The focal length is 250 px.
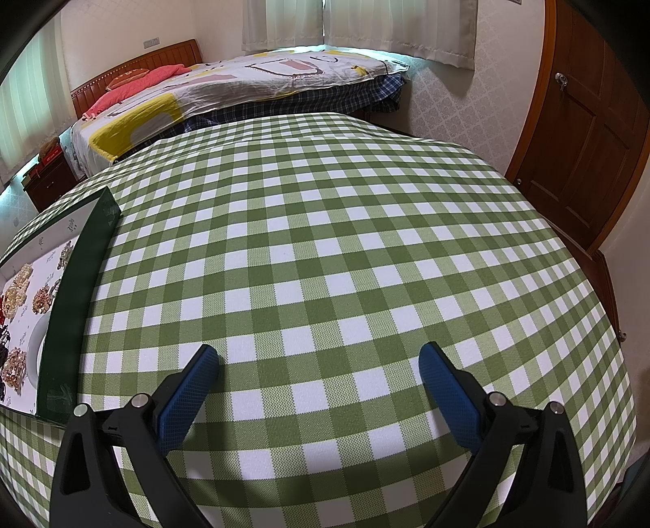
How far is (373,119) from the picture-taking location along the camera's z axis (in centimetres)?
132.0

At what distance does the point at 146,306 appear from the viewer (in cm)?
13.2

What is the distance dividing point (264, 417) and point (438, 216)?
0.594ft

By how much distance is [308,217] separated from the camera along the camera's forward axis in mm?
173

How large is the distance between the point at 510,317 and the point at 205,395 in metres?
0.176

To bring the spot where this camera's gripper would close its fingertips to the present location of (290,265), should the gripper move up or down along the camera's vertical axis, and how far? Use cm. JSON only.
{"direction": "up", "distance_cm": 4.5}

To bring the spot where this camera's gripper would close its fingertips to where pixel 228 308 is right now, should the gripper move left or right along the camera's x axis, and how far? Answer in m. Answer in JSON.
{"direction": "left", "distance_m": 0.050}

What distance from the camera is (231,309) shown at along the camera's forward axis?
0.131 metres

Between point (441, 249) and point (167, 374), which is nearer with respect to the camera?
point (167, 374)

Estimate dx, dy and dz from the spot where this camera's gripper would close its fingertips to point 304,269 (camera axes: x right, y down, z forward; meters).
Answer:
(-0.009, -0.042, 0.017)

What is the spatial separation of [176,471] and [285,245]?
0.147m

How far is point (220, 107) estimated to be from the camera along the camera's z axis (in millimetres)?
472

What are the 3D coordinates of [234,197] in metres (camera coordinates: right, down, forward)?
(-0.069, -0.068, 0.192)

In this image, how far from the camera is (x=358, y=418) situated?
97 millimetres

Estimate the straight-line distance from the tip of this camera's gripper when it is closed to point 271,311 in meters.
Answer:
0.032

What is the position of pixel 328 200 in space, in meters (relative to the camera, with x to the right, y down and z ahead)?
(0.009, -0.061, 0.186)

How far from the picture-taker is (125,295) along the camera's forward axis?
0.446ft

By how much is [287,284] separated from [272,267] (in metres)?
0.016

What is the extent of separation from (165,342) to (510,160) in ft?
5.195

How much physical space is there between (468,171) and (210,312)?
0.293 meters

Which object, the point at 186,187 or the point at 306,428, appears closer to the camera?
the point at 306,428

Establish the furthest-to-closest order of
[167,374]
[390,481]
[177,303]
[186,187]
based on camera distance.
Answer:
[186,187] > [177,303] > [167,374] > [390,481]

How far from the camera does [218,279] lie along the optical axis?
5.62 inches

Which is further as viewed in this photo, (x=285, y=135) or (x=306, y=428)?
(x=285, y=135)

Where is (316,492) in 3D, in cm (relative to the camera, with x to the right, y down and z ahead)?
(0.0, 9.1, 7.7)

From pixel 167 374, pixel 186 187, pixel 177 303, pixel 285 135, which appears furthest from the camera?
pixel 285 135

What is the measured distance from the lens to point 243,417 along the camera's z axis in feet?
0.319
